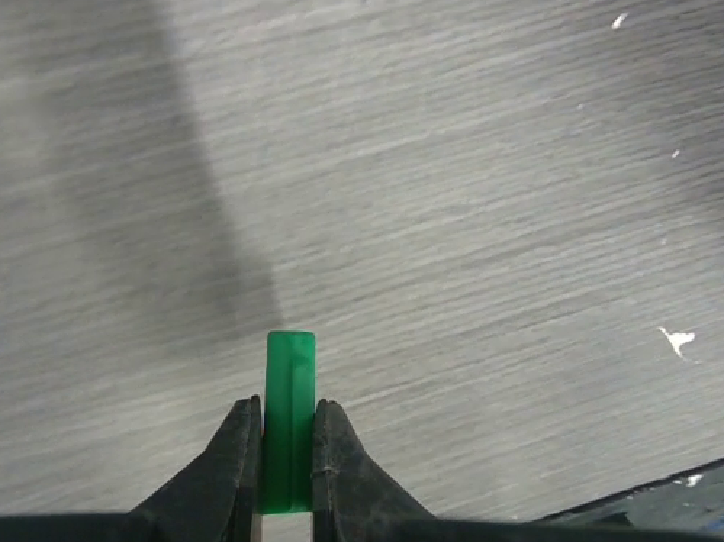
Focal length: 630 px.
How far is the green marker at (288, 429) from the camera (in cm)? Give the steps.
True size ≈ 3.8 cm
Edge pixels: (285, 511), (293, 332)
Size in the image = sqrt((293 - 285)^2 + (511 - 332)^2) = 179 px
Depth = focal length * true size / size in the image = 630 * 3.8 / 179 = 13.4 cm
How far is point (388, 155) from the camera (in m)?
0.140
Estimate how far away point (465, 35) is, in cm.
12.6
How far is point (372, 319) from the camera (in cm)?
17.3
